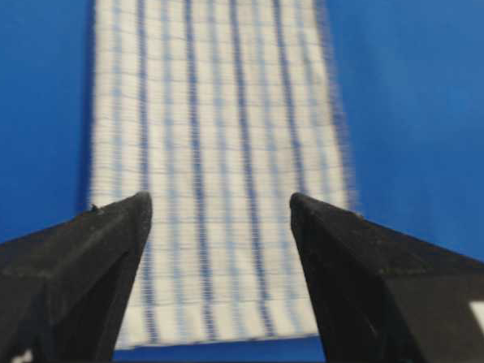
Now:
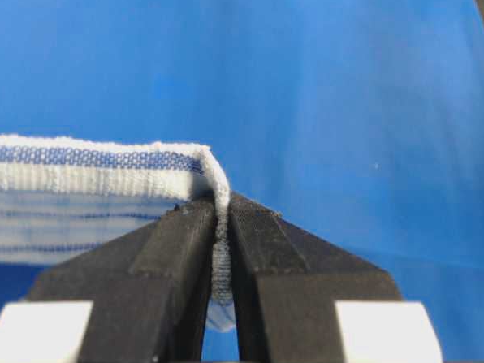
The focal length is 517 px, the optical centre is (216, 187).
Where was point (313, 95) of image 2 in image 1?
out of view
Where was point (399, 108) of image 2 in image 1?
out of view
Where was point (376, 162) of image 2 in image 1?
out of view
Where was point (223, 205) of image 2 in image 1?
moved
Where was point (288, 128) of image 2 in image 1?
out of view
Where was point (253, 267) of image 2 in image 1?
on the gripper
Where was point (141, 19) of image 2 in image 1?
out of view
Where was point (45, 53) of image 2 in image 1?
out of view
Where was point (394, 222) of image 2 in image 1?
out of view
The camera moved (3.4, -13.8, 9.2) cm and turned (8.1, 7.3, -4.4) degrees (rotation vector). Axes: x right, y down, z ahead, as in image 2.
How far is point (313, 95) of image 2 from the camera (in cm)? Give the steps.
In image 1: out of view, so can't triangulate
Estimated depth ≈ 35.0 cm
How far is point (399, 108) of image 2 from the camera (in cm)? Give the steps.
In image 1: out of view, so can't triangulate
Estimated depth ≈ 36.8 cm
